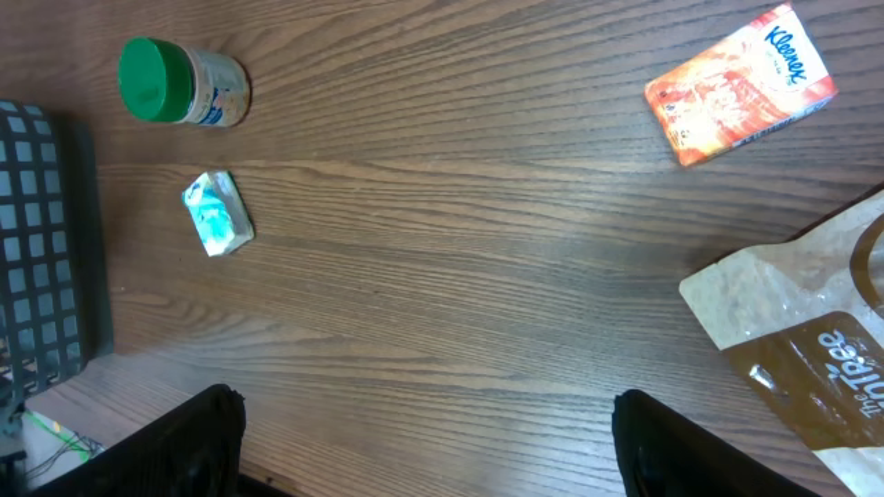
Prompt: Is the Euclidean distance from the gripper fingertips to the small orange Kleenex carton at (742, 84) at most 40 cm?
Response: Yes

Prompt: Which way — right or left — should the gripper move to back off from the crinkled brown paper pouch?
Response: Left

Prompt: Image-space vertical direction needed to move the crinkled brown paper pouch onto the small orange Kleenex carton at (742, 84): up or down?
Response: Up

